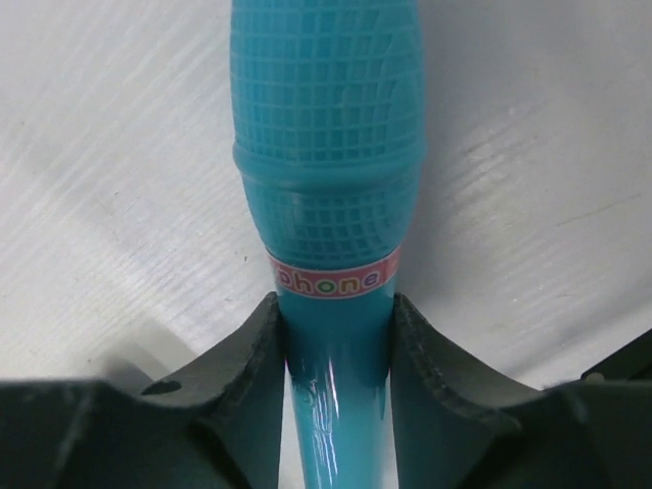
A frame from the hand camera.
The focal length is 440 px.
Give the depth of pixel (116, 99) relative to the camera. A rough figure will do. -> 5 in.
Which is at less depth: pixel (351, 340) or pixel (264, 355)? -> Pixel (264, 355).
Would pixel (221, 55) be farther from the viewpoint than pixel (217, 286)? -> No.
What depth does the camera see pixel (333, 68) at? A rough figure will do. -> 3 in.
